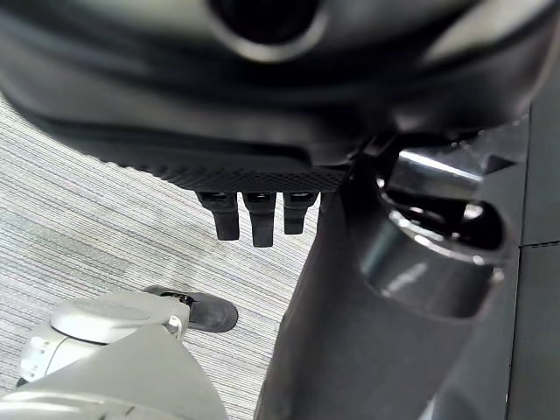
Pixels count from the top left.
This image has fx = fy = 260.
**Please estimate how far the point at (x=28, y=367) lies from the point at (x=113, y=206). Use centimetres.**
Roughly 38 centimetres in a straight line.

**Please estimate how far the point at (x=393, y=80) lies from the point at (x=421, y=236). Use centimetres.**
Roughly 3 centimetres in a straight line.

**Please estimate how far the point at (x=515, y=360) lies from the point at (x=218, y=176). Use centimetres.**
Roughly 84 centimetres in a straight line.

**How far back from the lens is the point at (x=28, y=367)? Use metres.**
I'd say 0.20 metres.

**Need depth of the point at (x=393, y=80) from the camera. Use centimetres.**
5 centimetres or so.

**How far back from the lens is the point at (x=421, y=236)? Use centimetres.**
Looks like 6 centimetres.

